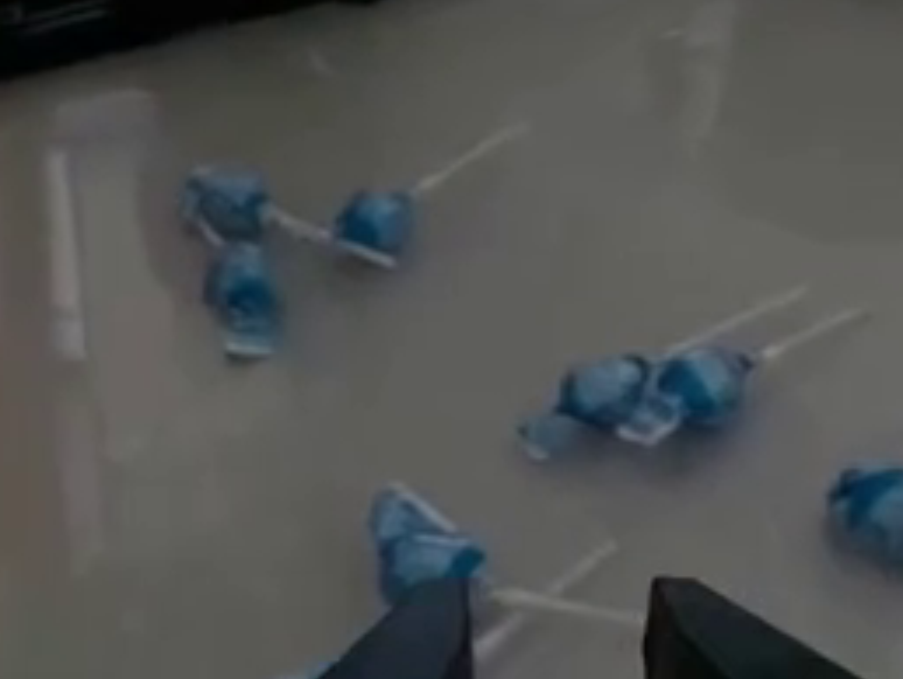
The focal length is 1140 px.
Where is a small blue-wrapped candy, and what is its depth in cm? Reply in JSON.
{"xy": [897, 512], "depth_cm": 24.7}
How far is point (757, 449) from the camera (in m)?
0.286
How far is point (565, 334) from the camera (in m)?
0.325
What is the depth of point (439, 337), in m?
0.331
